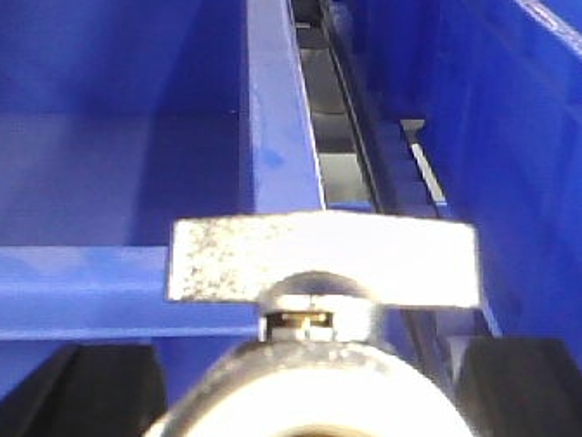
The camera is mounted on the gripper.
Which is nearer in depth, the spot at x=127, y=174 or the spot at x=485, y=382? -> The spot at x=485, y=382
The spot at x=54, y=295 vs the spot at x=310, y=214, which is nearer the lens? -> The spot at x=310, y=214
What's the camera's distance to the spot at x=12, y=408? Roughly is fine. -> About 0.09 metres
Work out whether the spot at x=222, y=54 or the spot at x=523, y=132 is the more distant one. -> The spot at x=222, y=54
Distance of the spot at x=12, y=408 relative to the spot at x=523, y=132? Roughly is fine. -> About 0.37 metres
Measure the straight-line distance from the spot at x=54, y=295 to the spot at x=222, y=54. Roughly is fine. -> About 0.46 metres
